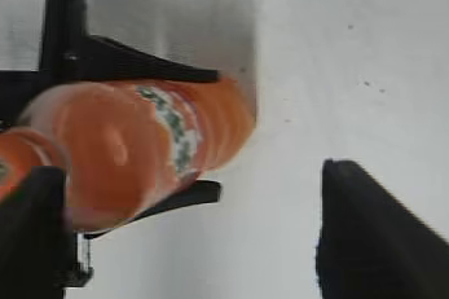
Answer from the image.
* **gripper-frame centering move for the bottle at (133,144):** left by 2.0 centimetres; down by 4.7 centimetres
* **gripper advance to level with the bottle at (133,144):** 10.7 centimetres
